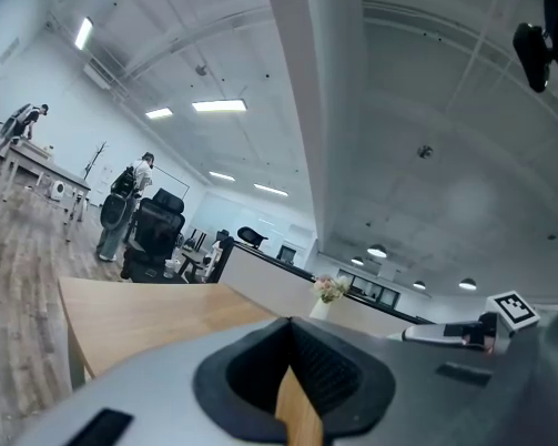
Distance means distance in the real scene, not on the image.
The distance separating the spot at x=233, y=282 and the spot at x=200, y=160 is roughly 6.25 m.
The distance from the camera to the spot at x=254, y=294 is 0.86 m.
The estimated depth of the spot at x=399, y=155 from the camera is 2.58 m.
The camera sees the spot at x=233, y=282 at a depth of 0.92 m.
